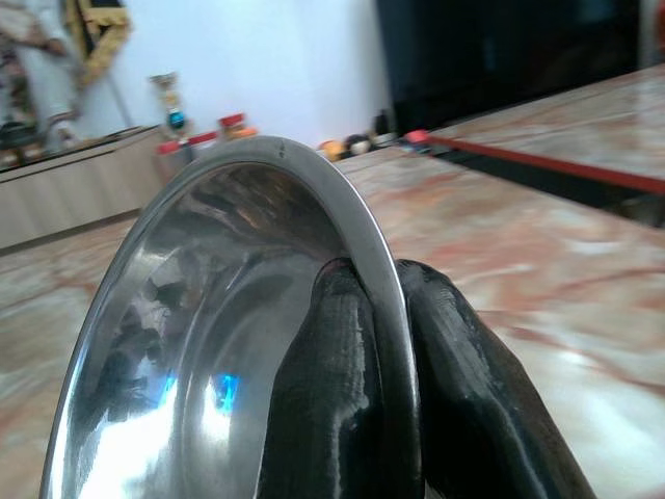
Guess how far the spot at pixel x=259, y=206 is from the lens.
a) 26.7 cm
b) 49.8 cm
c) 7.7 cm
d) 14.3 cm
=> d
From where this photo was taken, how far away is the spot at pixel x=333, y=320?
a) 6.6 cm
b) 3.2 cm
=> a
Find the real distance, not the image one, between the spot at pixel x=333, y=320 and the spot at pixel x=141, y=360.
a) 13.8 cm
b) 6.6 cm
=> a
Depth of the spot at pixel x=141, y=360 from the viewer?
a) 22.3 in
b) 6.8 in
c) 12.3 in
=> b
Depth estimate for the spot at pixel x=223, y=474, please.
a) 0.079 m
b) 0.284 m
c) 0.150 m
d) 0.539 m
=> c
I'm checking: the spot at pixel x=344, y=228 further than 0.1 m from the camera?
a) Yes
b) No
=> b
